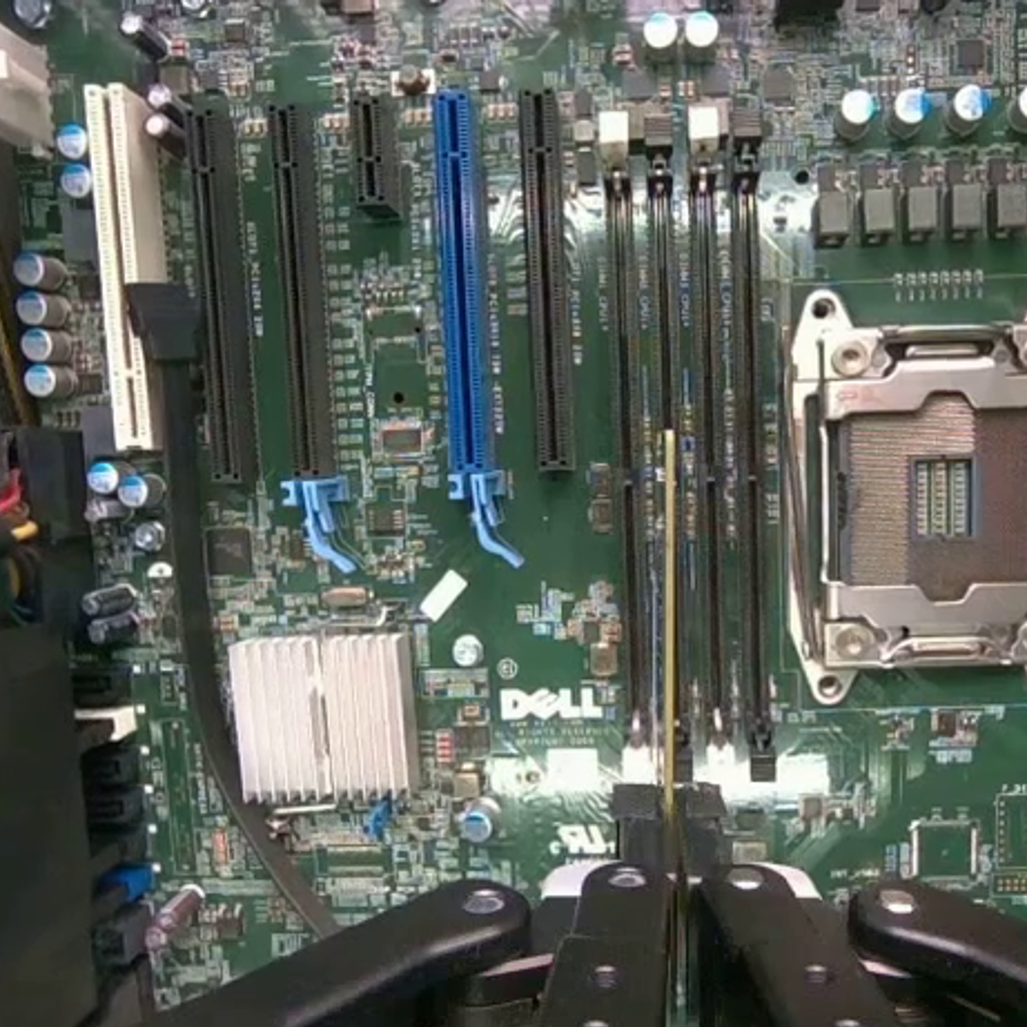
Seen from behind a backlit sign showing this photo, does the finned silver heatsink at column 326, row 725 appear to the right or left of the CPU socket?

right

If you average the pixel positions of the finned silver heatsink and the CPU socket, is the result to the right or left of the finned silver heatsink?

right

